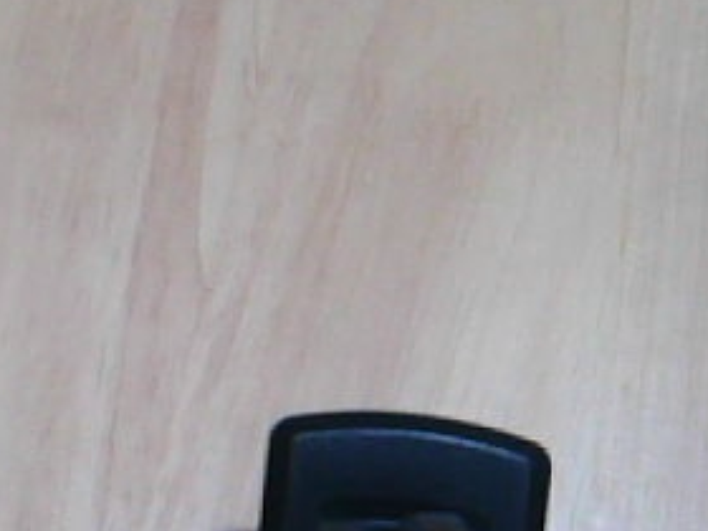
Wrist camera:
- sensor-to-spot at pixel (x=426, y=524) distance: 0.11 m
- distance camera to the spot at pixel (x=648, y=370): 0.23 m
- d(the spot at pixel (x=539, y=327), the spot at pixel (x=426, y=524)): 0.13 m
